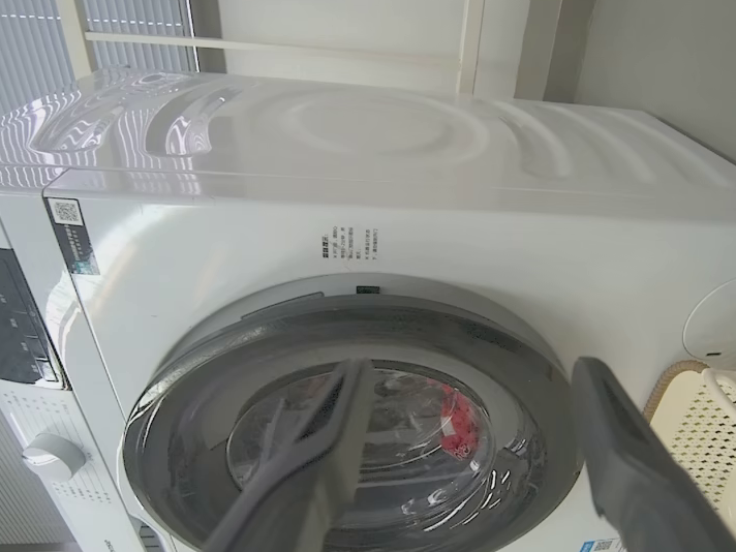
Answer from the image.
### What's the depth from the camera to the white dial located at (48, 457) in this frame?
22.2 inches.

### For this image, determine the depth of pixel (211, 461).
21.5 inches.

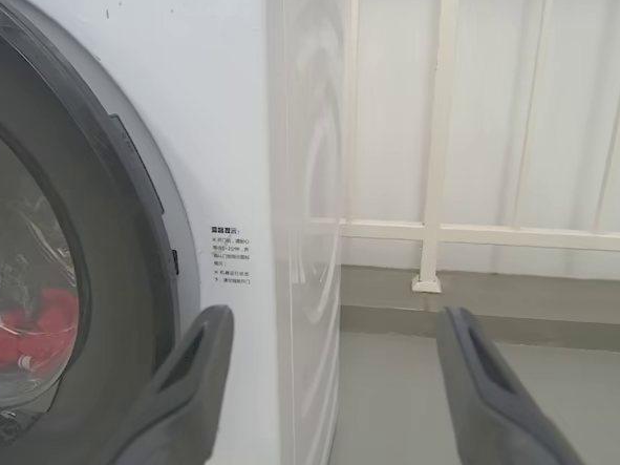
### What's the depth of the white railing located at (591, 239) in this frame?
49.7 inches.

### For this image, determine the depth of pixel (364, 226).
52.7 inches.

